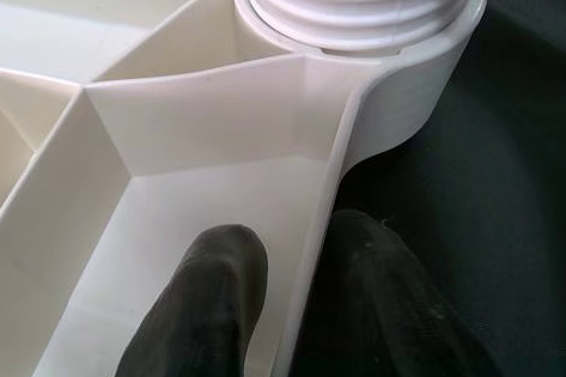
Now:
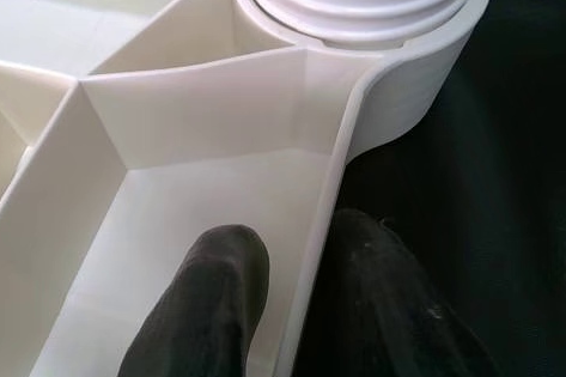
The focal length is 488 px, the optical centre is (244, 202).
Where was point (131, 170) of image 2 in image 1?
[134, 177]
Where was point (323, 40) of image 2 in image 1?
[321, 48]
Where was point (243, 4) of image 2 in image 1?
[244, 13]
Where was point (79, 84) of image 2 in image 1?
[83, 91]
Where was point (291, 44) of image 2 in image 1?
[290, 52]
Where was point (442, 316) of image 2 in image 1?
on the gripper
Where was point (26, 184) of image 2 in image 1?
[29, 187]
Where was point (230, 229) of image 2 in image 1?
on the gripper
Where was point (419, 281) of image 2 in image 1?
on the gripper
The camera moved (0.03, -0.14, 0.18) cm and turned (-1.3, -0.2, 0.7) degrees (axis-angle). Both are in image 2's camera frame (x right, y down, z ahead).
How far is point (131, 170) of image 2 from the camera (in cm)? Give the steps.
Same point in image 1: (134, 177)
Lens distortion: small
Corrected for the turn = (134, 177) rotated by (1.3, 0.2, -0.7) degrees = (135, 167)
Disparity in x = 135 - 131 = 4 px, too small to triangulate
Depth by eye ≈ 14.2 cm
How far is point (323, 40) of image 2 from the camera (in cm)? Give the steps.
Same point in image 1: (321, 48)
Lens distortion: small
Corrected for the turn = (321, 48) rotated by (1.3, 0.2, -0.7) degrees = (321, 35)
Disparity in y = 35 - 40 = -5 px, too small to triangulate
Depth by eye ≈ 10.0 cm
